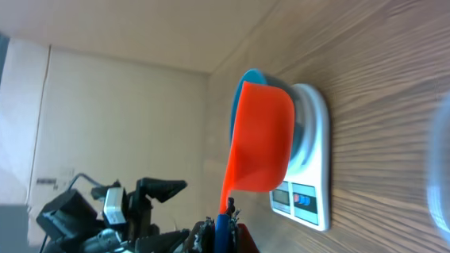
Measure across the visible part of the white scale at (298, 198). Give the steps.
Physical size ≈ 21.6 cm
Opposite edges: (300, 83), (300, 222)
Size in pixels = 222 - 83 = 139 px
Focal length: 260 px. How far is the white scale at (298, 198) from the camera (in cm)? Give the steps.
Depth = focal length * physical size / size in pixels = 260 * 21.6 / 139 = 40.4 cm
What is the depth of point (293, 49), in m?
0.484
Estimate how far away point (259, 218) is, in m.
0.576
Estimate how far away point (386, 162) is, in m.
0.279
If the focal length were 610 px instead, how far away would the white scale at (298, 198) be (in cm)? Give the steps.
Depth = focal length * physical size / size in pixels = 610 * 21.6 / 139 = 94.8 cm
